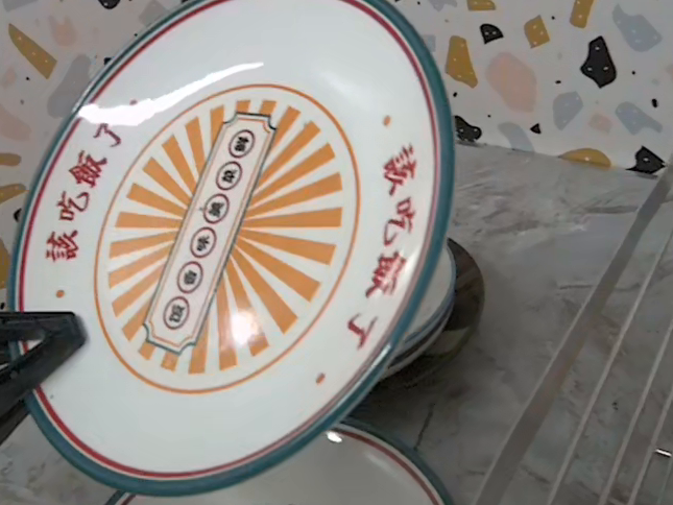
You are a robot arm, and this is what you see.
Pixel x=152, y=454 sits 0.24 meters from the camera.
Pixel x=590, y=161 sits 0.73 meters from the camera.
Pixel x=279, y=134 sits 0.28 meters from the camera.
